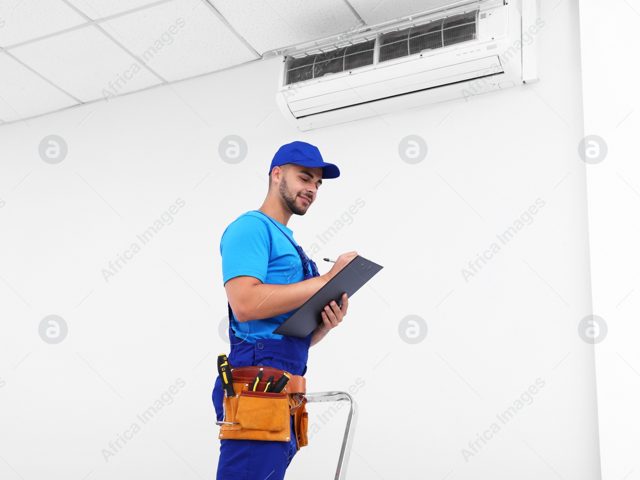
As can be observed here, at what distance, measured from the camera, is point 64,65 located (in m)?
3.32

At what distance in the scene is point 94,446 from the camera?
3101 mm

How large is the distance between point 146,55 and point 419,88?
5.22ft

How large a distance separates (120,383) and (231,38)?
195 cm

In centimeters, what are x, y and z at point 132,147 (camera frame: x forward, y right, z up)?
(349, -114, 56)

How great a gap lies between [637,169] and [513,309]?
0.71 meters

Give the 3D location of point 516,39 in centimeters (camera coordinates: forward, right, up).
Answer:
(239, 82, 84)

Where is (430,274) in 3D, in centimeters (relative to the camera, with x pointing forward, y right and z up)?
(254, 49, -15)

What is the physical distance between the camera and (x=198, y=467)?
9.23ft

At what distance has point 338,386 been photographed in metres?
2.61

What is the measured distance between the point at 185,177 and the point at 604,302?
2.25 metres

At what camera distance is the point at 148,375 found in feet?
10.1

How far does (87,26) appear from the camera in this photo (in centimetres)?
300

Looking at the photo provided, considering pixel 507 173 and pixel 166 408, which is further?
pixel 166 408

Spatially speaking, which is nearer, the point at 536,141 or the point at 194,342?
the point at 536,141

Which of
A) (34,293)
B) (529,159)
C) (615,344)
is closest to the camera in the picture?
(615,344)

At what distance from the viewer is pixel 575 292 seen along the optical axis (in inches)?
88.3

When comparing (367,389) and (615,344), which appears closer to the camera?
(615,344)

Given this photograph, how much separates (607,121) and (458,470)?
152cm

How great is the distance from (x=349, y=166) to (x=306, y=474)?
1.46m

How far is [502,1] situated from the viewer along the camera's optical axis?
2.40 m

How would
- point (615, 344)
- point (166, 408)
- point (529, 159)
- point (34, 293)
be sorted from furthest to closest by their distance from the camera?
1. point (34, 293)
2. point (166, 408)
3. point (529, 159)
4. point (615, 344)

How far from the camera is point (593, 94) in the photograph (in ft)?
7.58
